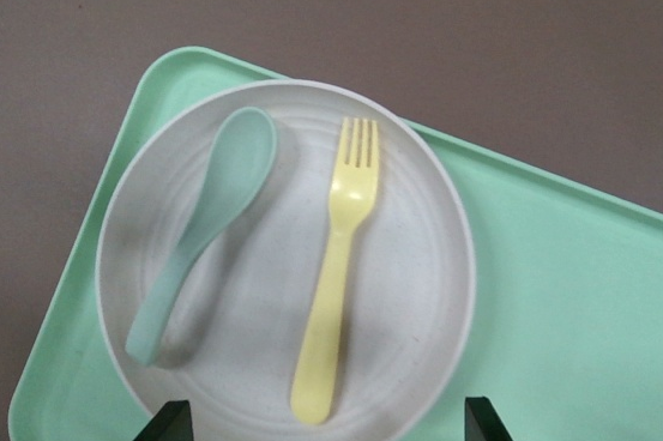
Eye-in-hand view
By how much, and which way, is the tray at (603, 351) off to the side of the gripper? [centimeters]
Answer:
13.1 centimeters right
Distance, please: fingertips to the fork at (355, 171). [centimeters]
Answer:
~12.0 centimeters
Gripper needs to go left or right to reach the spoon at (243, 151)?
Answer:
left
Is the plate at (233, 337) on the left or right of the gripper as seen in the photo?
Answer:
left
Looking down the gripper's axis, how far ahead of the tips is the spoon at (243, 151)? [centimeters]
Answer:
~9.1 centimeters
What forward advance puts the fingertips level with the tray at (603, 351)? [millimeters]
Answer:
~61 millimeters
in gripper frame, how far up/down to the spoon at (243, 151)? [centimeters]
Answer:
9.6 centimeters up
